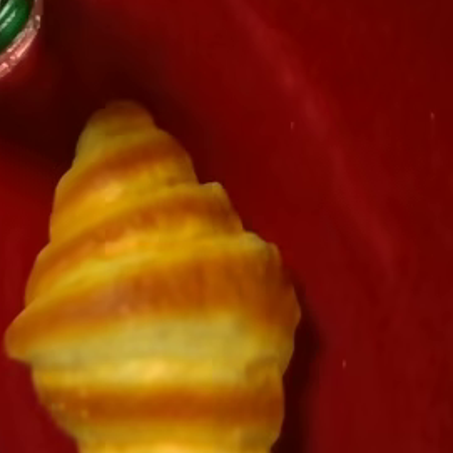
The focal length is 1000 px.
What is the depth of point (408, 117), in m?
0.332
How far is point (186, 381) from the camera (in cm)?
27.1
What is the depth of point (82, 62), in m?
0.338
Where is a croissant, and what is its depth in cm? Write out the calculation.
Position in the image: (157, 366)
Edges: (65, 431), (292, 290)
Span in the image = √((292 − 65)² + (431 − 290)²) = 267 px
Physical span ≈ 7.8 cm
Distance from the camera = focal length × physical span ÷ span in the image = 1000 × 7.8 ÷ 267 = 29.2 cm
